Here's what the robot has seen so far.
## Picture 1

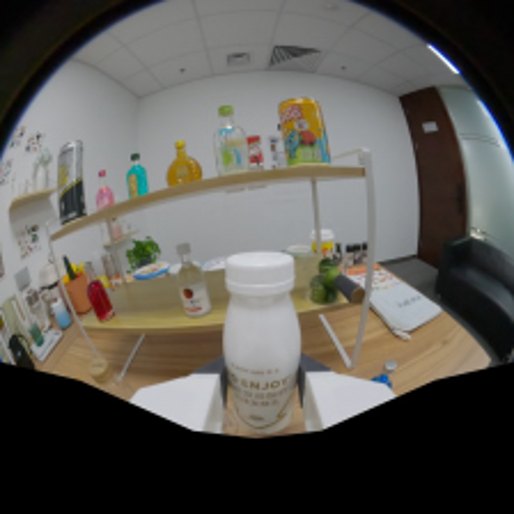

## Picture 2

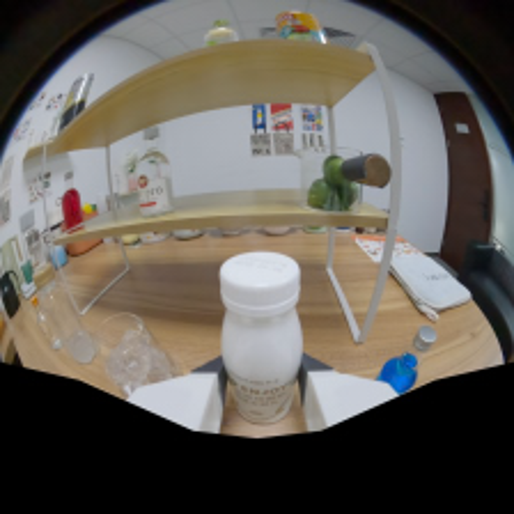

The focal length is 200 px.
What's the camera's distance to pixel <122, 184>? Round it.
122 centimetres

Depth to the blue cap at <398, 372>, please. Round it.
11 centimetres

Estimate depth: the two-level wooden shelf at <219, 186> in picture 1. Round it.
19 centimetres

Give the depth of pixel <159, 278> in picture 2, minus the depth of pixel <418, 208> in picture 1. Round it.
-171 centimetres

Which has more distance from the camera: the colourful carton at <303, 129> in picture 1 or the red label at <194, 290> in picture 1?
the red label

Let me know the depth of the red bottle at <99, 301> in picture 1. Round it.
24 centimetres

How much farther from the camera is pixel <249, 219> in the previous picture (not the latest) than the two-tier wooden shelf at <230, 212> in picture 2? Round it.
186 centimetres

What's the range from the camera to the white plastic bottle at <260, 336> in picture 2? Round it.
9 centimetres

